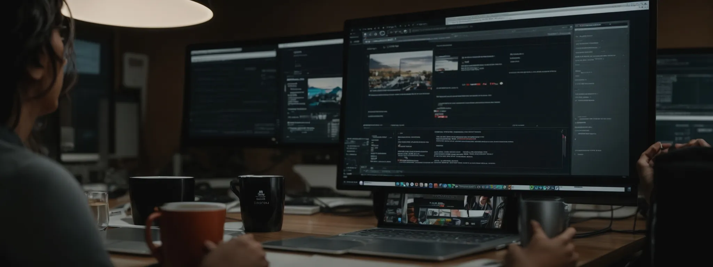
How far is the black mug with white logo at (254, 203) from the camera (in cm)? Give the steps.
Edges: (257, 175), (257, 232)
Real size ~ 10.1 cm
Apparent size = 232 - 175 = 57 px
Focal length ~ 570 px
Distance = focal length * real size / apparent size = 570 * 10.1 / 57 = 101.0 cm
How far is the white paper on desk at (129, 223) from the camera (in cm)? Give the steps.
Edges: (109, 221), (242, 226)
Real size ~ 26.1 cm
Apparent size = sqrt((242 - 109)**2 + (226 - 221)**2) = 133 px
Distance = focal length * real size / apparent size = 570 * 26.1 / 133 = 111.9 cm
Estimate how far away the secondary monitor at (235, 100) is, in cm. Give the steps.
Edges: (229, 43), (229, 145)
Real size ~ 28.9 cm
Apparent size = 145 - 43 = 102 px
Distance = focal length * real size / apparent size = 570 * 28.9 / 102 = 161.5 cm
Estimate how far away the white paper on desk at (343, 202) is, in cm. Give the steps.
Edges: (315, 202), (372, 202)
Real size ~ 15.0 cm
Apparent size = 372 - 315 = 57 px
Distance = focal length * real size / apparent size = 570 * 15.0 / 57 = 150.0 cm
